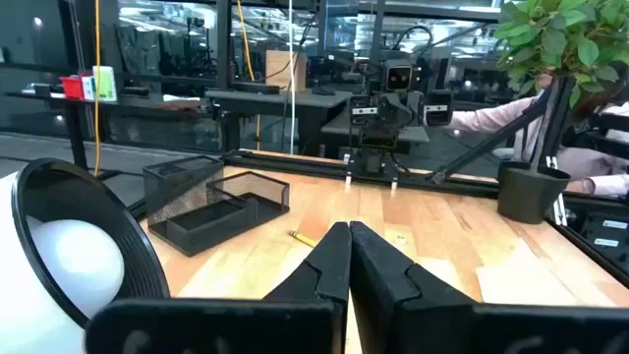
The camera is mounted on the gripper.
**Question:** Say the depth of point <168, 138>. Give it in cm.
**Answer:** About 363 centimeters.

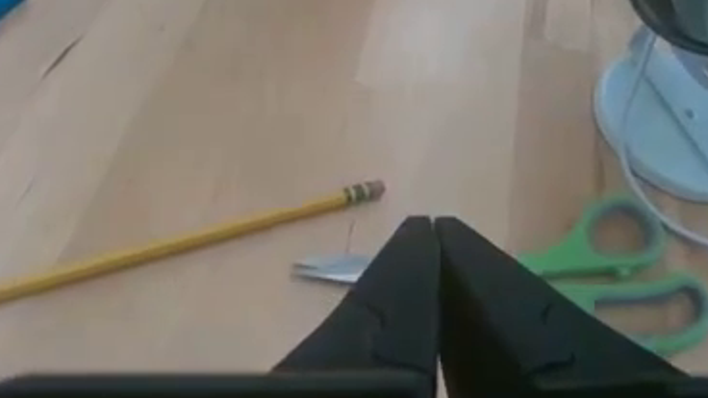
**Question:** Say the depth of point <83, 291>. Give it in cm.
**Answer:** About 25 centimeters.

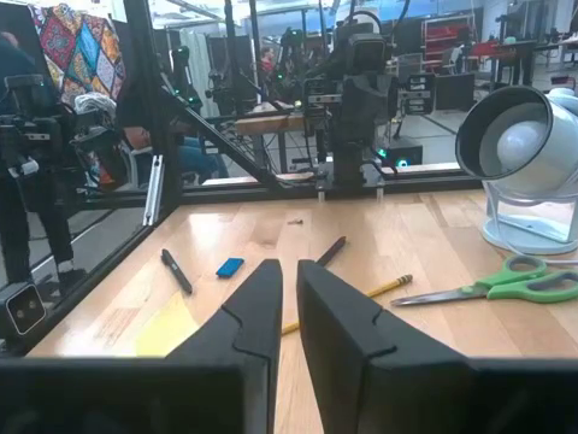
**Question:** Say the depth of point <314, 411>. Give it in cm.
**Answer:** About 29 centimeters.

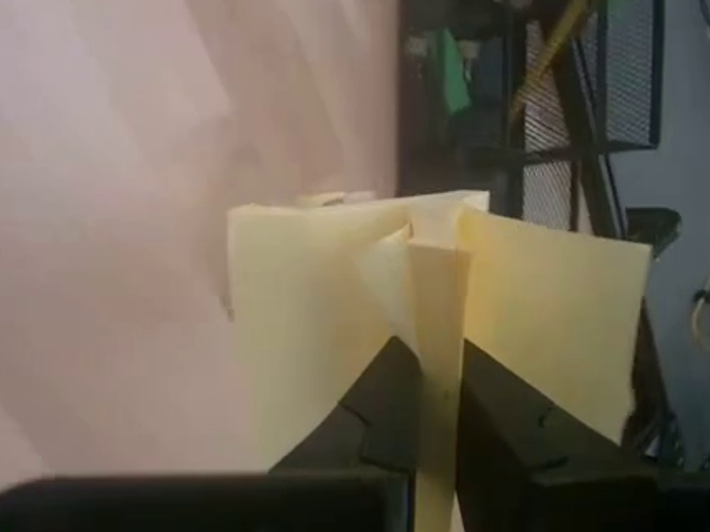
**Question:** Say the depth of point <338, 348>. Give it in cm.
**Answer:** About 11 centimeters.

